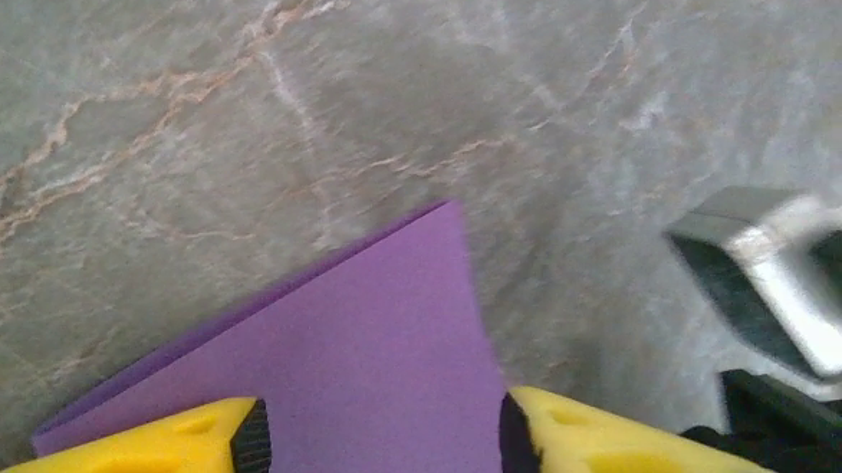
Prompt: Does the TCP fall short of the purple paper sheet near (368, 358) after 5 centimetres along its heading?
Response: no

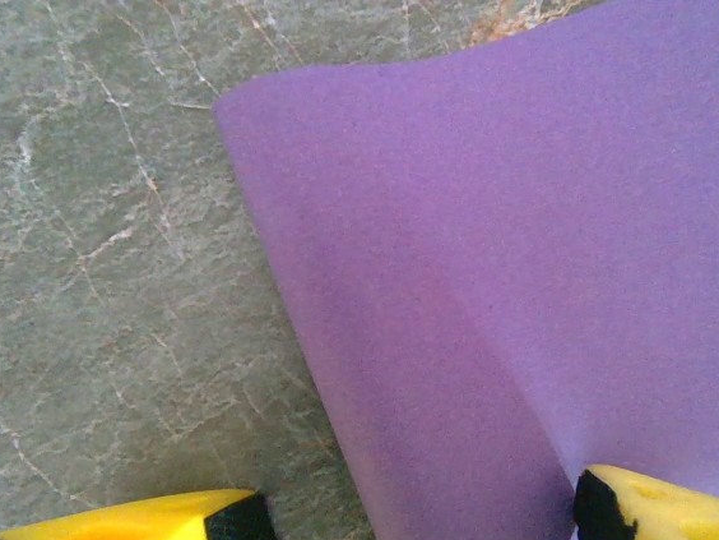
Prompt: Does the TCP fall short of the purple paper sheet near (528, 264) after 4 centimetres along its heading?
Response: no

